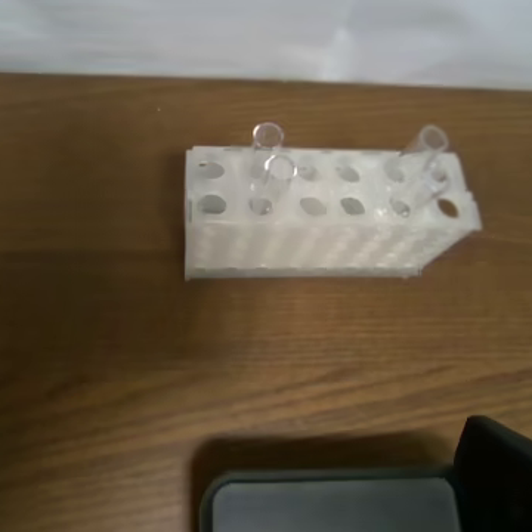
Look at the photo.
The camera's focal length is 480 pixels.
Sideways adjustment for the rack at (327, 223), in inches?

right by 2.0

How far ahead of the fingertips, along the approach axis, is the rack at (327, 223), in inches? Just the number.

7.9

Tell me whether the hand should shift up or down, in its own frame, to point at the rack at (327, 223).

down

